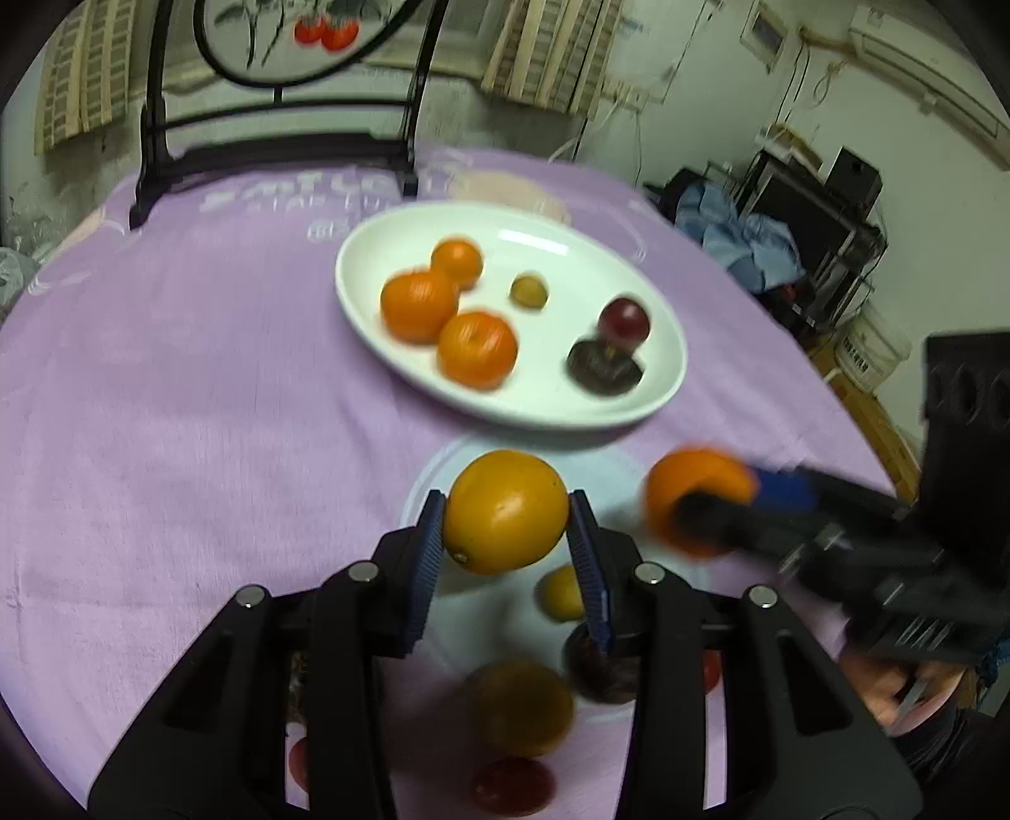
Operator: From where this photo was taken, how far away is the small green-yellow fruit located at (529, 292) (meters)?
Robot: 0.270m or so.
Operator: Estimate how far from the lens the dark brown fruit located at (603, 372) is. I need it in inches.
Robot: 8.8in from the camera.
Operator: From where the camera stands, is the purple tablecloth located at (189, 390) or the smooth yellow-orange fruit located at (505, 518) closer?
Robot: The smooth yellow-orange fruit, I think.
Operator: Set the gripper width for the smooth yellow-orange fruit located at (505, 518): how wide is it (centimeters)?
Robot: About 3.5cm.
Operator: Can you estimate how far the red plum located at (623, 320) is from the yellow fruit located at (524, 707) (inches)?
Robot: Looks like 9.4in.
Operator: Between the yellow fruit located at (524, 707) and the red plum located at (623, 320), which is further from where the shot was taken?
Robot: My answer is the red plum.
